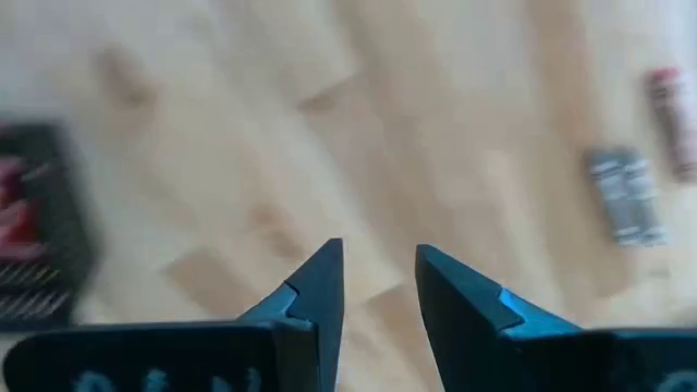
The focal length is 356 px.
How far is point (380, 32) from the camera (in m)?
0.184
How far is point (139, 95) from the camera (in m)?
0.184
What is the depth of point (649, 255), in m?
0.275
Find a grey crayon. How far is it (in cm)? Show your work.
Pixel: (624, 196)
Edges: (602, 203), (653, 188)
Size in the image = sqrt((653 - 602)^2 + (203 - 188)^2) = 53 px
True size: about 3.8 cm
Distance from the camera = focal length * true size / size in the image = 356 * 3.8 / 53 = 25.5 cm
